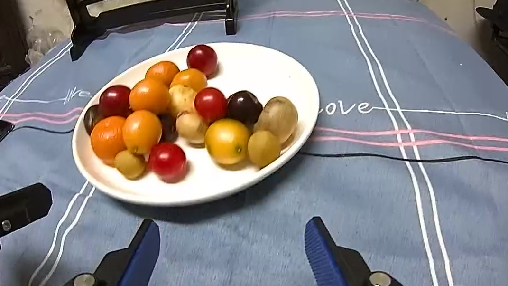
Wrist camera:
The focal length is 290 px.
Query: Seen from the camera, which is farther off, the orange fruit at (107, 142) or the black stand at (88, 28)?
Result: the black stand
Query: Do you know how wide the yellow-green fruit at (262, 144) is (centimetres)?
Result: 3 cm
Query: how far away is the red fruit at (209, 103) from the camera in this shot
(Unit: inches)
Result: 10 in
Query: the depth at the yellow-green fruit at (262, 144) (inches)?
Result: 9 in
